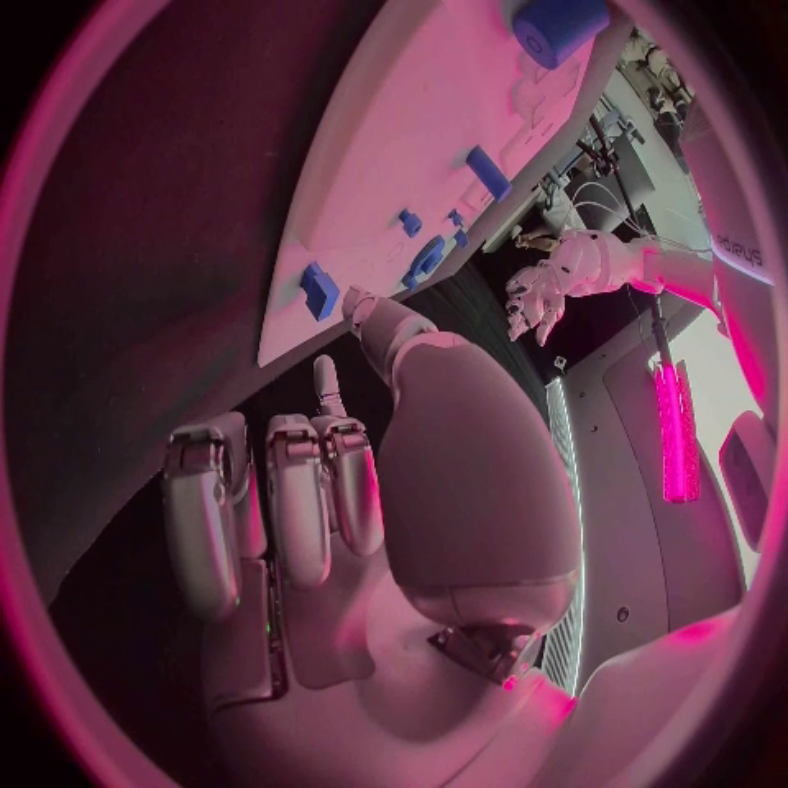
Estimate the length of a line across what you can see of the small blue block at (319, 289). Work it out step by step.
Real span ≈ 1.9 cm
Opposite edges: (307, 299), (332, 280)
Span in pixels = √((332 - 307)² + (299 - 280)²) = 31 px
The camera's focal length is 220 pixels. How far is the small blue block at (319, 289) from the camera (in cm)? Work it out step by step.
Distance = focal length · real span / span in pixels = 220 · 1.9 / 31 = 13.5 cm
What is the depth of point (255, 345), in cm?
15.9
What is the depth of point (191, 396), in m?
0.125
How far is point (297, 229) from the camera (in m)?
0.094
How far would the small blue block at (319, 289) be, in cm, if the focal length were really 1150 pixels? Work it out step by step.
Distance = focal length · real span / span in pixels = 1150 · 1.9 / 31 = 70.5 cm
